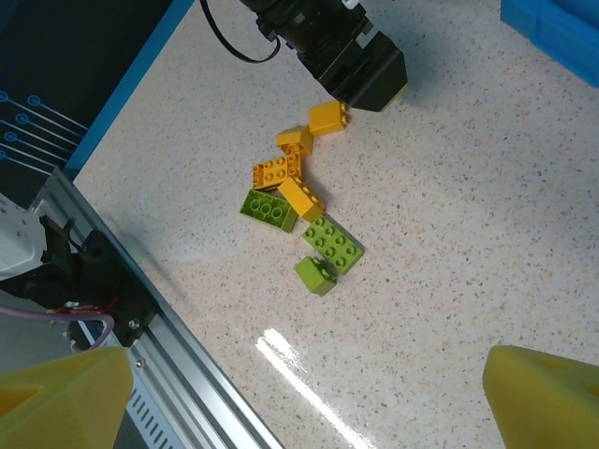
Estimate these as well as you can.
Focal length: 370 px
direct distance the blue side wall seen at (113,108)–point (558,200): 27.3 inches
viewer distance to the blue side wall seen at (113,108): 26.2 inches
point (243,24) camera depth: 21.8 inches
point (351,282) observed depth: 14.4 inches
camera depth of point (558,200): 12.0 inches
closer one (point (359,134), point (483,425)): point (483,425)
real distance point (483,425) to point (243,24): 23.0 inches
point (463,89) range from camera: 14.5 inches
